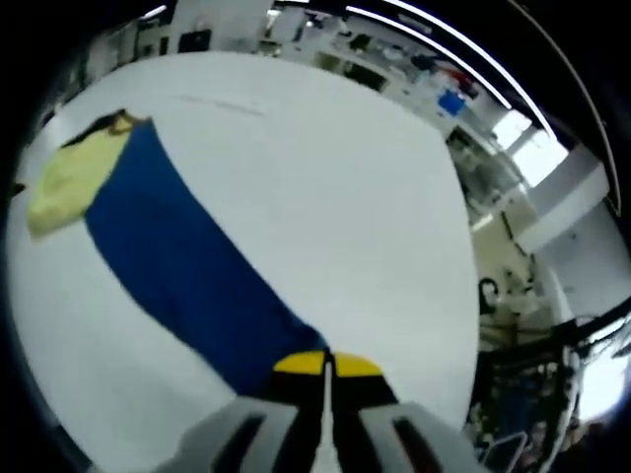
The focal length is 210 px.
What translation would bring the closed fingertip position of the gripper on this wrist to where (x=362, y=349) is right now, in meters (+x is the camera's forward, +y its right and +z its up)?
(0.041, 0.022, -0.030)

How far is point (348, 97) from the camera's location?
1.583 ft

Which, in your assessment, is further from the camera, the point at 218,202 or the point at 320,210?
the point at 320,210

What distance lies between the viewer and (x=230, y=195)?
198mm

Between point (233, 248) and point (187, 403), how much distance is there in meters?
0.14

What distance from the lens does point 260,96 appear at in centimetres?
33.5

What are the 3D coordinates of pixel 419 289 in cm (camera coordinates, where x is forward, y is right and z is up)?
(22.3, 11.1, -4.2)

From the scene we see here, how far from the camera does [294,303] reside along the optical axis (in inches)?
6.69

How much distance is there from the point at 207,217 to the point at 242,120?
0.21 meters

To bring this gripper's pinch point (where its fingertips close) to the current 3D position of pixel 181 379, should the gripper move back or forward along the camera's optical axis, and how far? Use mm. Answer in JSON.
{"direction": "back", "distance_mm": 20}

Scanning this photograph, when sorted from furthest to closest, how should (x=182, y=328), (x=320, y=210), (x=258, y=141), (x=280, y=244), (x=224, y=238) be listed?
(x=258, y=141) > (x=320, y=210) > (x=280, y=244) > (x=224, y=238) > (x=182, y=328)

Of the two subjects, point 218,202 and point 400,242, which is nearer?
point 218,202

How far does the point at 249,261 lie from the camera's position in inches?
6.83

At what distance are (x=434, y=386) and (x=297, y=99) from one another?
56.6cm

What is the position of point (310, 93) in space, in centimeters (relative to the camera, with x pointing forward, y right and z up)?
(41.2, -3.7, 41.3)

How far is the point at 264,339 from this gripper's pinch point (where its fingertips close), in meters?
0.06

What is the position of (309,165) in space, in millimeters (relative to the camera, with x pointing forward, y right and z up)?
(260, -21, 120)

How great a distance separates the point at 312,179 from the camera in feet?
0.81

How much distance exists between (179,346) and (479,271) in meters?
2.41

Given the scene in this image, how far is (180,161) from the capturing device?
197 millimetres

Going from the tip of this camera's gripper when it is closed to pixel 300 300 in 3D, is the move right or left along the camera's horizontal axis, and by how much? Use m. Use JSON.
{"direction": "left", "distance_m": 0.032}

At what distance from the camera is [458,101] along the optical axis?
1392 millimetres

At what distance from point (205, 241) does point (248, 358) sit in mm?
106

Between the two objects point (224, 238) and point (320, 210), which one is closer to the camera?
point (224, 238)

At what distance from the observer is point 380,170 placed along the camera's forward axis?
1.023 feet

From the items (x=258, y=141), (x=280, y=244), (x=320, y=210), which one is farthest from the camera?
(x=258, y=141)

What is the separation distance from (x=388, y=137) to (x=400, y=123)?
18.0cm
